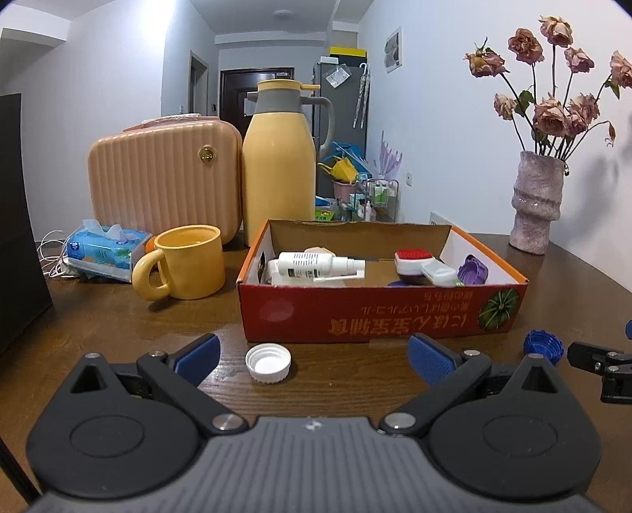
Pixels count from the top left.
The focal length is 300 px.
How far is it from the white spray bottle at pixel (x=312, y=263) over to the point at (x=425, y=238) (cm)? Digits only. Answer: 26.0
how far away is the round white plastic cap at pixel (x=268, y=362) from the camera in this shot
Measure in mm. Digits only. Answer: 250
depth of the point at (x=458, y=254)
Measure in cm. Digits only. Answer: 44.5
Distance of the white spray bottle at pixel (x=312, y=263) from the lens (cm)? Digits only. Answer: 32.0
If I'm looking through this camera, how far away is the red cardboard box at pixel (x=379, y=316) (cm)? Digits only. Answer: 28.2
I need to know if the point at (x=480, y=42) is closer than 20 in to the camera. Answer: no
